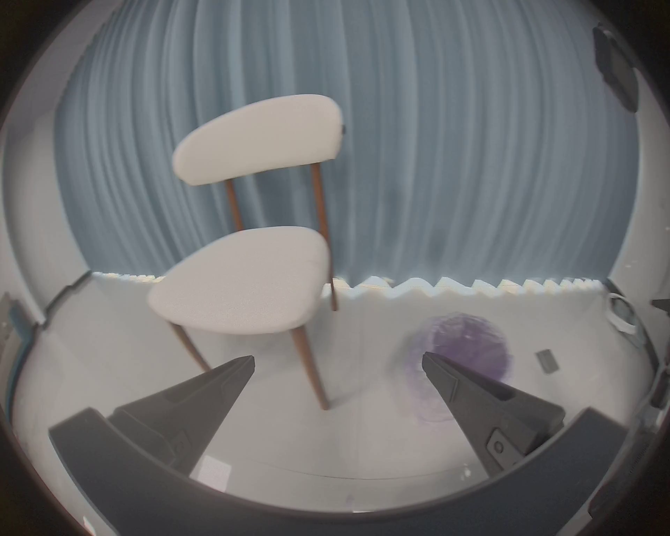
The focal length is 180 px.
Input: Can you tell how far the surface at (302,261) is from the camera?
Output: 36.0 cm.
Input: Guess how far the surface at (367,155) is from the lens.
Output: 57.0 cm.
Input: how far away is the surface at (367,155) from the surface at (372,171)
Output: 6.1 cm.
